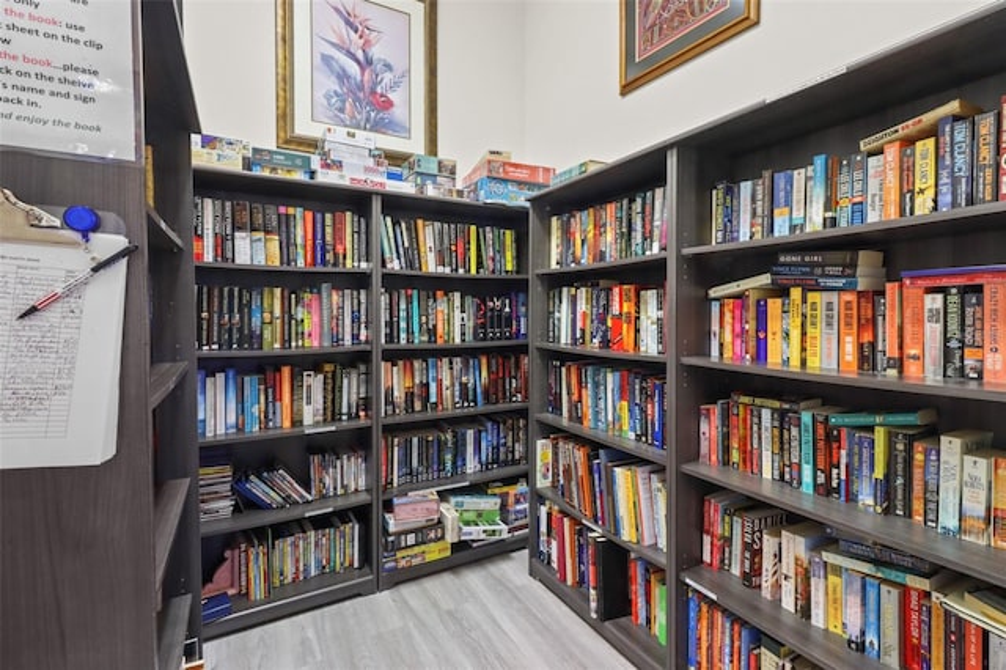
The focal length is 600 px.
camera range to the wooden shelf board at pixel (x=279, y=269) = 7.4 ft.
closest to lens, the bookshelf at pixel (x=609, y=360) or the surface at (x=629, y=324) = The surface at (x=629, y=324).
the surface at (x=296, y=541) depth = 7.7 ft.
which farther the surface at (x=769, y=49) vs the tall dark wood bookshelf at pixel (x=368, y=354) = The tall dark wood bookshelf at pixel (x=368, y=354).
